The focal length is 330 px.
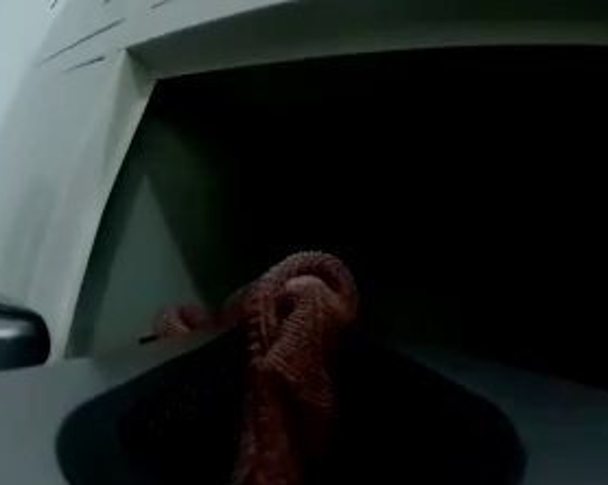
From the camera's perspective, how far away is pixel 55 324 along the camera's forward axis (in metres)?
0.162

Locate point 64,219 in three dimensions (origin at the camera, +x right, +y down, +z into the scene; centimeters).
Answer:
(-13.0, -0.7, 15.9)

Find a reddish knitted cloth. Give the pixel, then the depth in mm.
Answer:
[300,302], 90 mm

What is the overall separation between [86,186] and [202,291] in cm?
13.2

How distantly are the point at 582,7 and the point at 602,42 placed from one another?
1.4cm

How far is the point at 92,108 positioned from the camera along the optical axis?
16.3cm

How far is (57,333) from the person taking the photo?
163mm

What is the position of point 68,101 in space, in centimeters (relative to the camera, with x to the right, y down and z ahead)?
(-16.7, -9.2, 18.9)

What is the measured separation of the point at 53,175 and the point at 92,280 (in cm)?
7.0

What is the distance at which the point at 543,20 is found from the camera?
0.074m

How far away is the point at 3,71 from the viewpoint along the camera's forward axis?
1.014 ft

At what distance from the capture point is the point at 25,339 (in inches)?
4.14

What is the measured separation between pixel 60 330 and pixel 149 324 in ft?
0.248

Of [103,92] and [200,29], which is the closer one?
[200,29]

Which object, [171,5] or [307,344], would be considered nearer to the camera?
[307,344]

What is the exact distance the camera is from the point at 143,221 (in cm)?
21.4

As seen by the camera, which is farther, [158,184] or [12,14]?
[12,14]

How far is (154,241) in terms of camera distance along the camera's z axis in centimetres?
22.4
